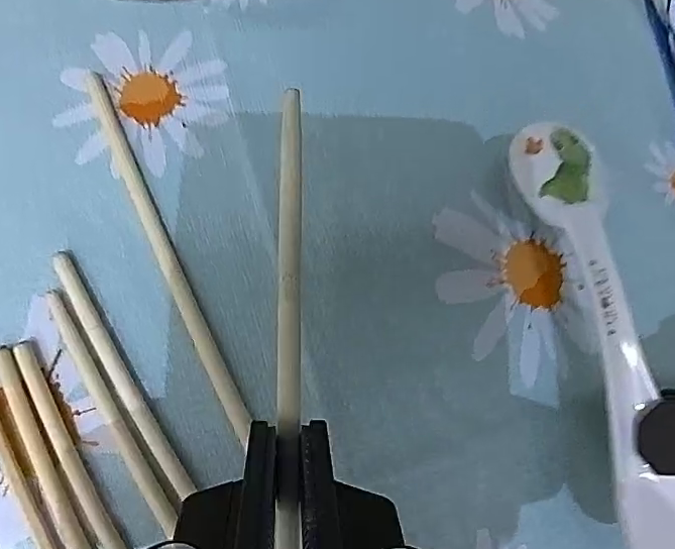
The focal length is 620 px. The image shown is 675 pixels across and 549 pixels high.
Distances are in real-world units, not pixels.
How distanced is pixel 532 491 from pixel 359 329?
71mm

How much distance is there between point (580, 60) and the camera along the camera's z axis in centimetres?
23.3

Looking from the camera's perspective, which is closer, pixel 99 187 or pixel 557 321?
pixel 99 187

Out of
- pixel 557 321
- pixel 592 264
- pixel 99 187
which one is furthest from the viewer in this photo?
pixel 557 321

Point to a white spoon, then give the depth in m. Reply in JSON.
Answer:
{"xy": [602, 299], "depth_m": 0.147}

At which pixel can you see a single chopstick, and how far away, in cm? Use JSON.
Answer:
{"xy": [287, 258], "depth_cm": 14.2}

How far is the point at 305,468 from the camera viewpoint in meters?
0.104

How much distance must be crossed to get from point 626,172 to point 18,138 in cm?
21.3

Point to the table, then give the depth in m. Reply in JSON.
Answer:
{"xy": [390, 36], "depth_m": 0.212}

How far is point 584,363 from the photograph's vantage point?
0.188 metres

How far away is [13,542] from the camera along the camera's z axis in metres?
0.133

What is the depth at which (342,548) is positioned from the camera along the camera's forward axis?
84 mm

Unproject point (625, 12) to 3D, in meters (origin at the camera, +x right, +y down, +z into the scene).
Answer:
(0.138, -0.124, 0.255)

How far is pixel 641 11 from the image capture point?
259 mm

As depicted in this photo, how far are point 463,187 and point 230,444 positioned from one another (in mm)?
108

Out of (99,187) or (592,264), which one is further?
(99,187)

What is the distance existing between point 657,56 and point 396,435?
0.703 ft

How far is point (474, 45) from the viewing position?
22.0cm

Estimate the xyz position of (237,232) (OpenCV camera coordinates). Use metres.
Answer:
(-0.028, -0.012, 0.174)

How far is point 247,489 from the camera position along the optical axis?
96 millimetres
